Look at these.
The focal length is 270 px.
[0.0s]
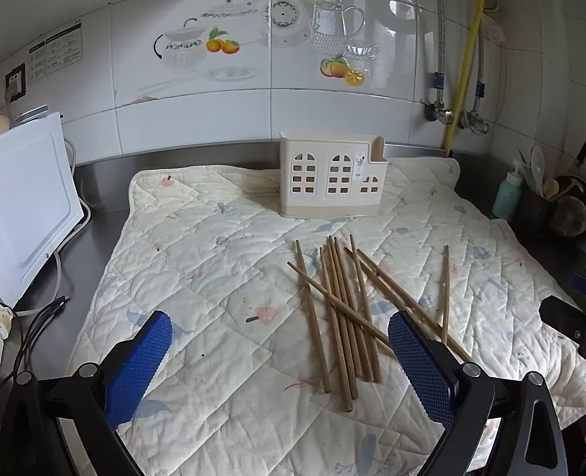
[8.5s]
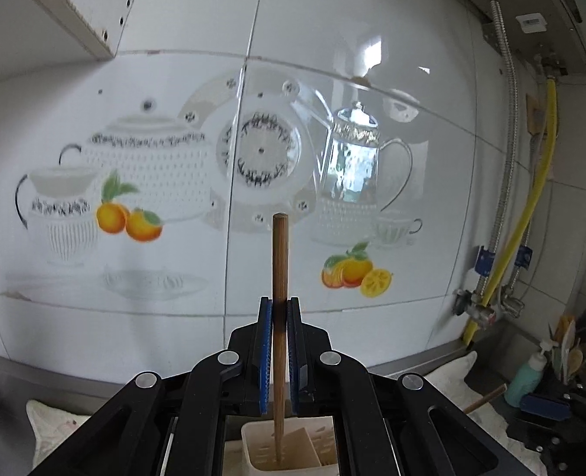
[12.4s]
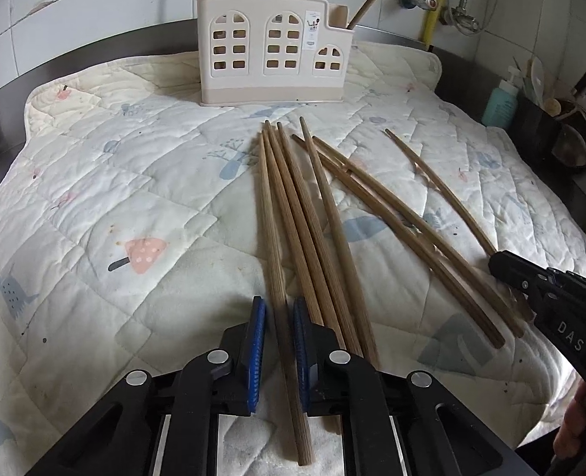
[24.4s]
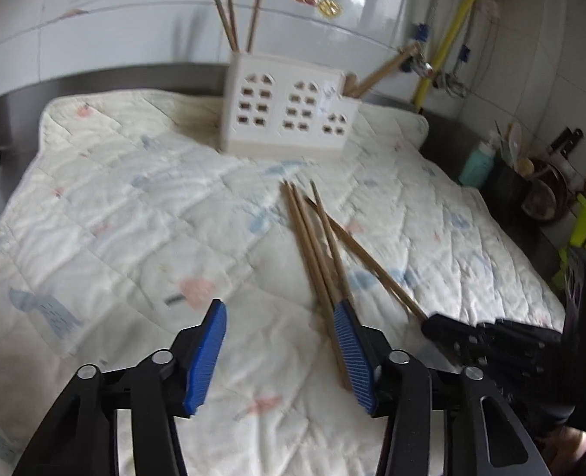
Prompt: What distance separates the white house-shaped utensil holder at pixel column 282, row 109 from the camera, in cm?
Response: 31.9 cm

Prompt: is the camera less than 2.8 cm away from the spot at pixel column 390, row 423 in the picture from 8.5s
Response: nope

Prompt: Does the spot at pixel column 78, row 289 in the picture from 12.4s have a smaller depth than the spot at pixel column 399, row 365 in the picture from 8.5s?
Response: yep

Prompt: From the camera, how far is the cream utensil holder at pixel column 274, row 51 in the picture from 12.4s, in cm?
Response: 25.3 cm

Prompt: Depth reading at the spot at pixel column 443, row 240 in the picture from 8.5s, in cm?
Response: 33.0 cm

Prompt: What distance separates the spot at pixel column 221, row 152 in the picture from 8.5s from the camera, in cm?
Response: 21.5 cm

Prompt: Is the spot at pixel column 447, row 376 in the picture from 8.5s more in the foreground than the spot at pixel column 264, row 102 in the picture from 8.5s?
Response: nope

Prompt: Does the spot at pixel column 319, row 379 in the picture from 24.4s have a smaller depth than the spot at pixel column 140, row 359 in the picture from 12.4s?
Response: nope

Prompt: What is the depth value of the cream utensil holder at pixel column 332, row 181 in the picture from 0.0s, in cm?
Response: 44.5 cm

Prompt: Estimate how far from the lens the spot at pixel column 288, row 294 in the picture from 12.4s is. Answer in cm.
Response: 13.4 cm

